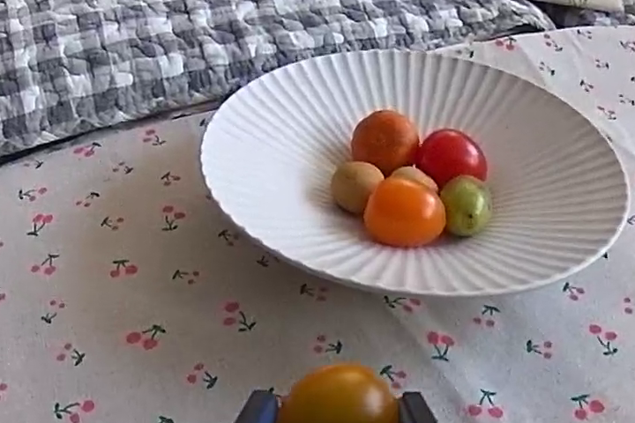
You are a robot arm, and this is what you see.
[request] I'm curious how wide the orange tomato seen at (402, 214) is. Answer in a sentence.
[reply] The real-world width of the orange tomato seen at (402, 214) is close to 3.8cm.
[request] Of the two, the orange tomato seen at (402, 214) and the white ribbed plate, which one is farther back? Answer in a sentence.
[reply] Between the orange tomato seen at (402, 214) and the white ribbed plate, the one lying at greater depth is the white ribbed plate.
